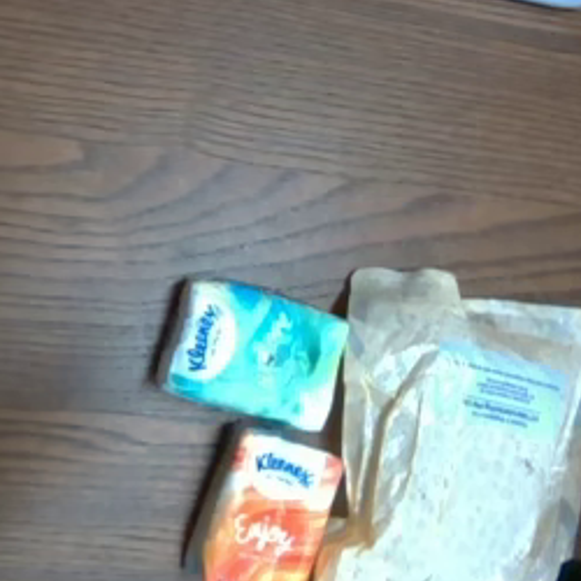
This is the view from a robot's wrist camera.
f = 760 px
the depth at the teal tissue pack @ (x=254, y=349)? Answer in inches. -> 12.9 inches.
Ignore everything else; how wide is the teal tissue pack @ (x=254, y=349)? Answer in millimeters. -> 53 millimeters.
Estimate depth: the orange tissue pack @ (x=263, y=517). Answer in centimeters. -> 33.2 centimeters.
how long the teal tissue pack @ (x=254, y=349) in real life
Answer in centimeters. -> 7.5 centimeters.
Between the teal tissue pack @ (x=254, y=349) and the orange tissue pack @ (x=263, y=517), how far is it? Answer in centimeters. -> 7.4 centimeters.
